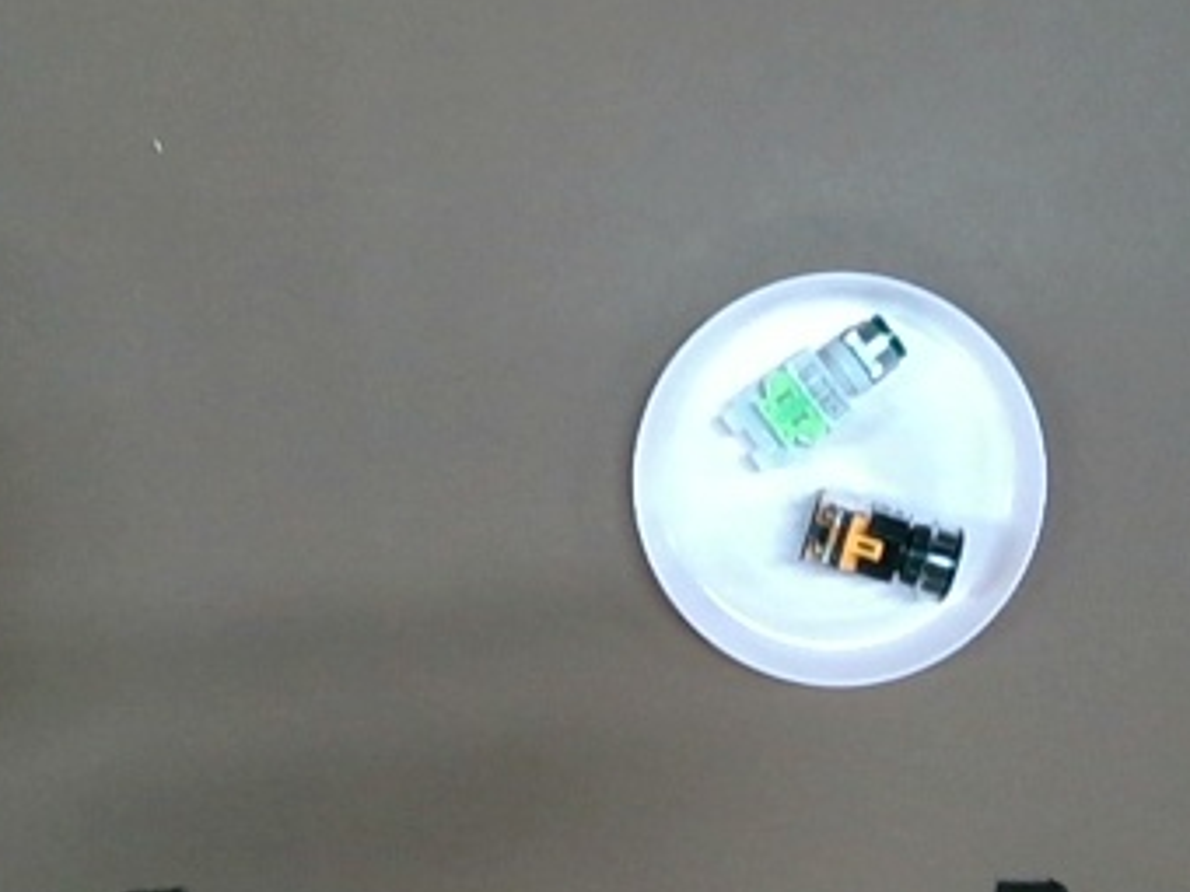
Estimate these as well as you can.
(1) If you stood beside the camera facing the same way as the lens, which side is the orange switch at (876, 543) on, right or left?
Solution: Right.
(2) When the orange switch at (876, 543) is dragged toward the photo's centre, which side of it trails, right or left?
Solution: Right.
